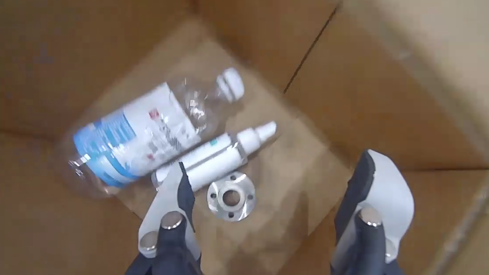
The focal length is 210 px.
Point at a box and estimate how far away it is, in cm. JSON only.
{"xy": [423, 52], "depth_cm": 11.0}
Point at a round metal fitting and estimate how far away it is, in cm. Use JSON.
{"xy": [231, 197], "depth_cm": 24.3}
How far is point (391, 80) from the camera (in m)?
0.132
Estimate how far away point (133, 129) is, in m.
0.181
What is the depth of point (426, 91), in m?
0.120
